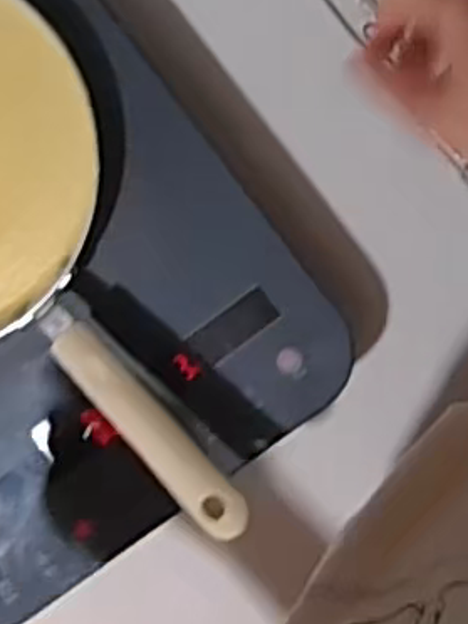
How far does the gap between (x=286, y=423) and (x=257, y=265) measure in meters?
0.090

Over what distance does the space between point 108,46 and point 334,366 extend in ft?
0.700

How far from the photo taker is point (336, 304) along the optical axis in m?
0.521

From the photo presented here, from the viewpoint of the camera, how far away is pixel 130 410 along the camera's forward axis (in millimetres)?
519

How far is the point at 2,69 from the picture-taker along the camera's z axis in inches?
21.15

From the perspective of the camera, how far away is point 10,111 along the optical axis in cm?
54.3

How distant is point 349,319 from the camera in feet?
1.722

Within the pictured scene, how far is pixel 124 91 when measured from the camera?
0.502m

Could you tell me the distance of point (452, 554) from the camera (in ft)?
1.194

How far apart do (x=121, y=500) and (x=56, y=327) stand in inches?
4.45

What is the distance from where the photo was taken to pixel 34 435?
55.7cm

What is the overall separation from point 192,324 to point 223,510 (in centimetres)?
9.9

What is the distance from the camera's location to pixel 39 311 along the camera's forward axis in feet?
1.728

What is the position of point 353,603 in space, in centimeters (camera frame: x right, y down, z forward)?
(4.5, 10.5, 36.5)

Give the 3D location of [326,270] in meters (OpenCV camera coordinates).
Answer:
(0.051, -0.023, 0.519)

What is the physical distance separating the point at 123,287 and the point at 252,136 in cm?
11.1

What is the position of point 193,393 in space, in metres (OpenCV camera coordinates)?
(-0.021, 0.043, 0.543)

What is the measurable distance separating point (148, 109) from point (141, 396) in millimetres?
154
